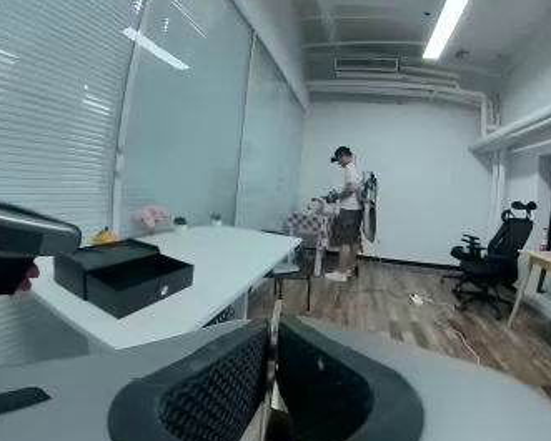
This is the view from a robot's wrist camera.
Query: What's the depth of the box seen at [124, 273] in this frame? I need it in metres. Digits only.
Result: 0.58
Query: What's the depth of the point at [262, 185] in this frame? I need it in metres. Digits only.
Result: 2.56
Query: What's the depth of the point at [491, 143] in this frame? I need it in metres. Digits only.
Result: 2.86
Query: What's the depth of the point at [358, 123] in this frame? I need it in metres. Digits only.
Result: 3.88
Query: What's the depth of the point at [395, 20] in this frame? I need it in metres. Digits only.
Result: 2.50
Query: What's the depth of the point at [60, 80] in this frame? I need it in metres. Digits only.
Result: 0.59
